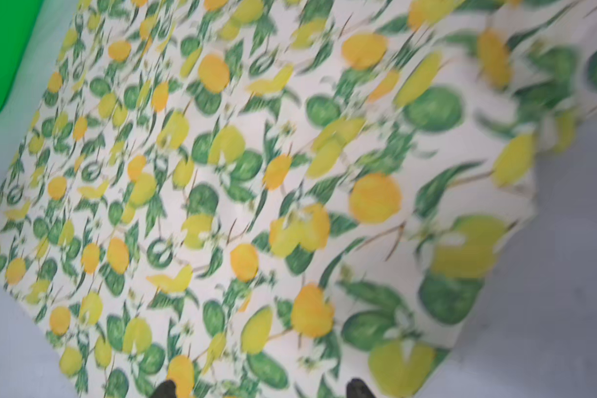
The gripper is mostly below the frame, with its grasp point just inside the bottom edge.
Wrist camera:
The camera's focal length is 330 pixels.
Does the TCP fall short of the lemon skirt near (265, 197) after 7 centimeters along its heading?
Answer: yes
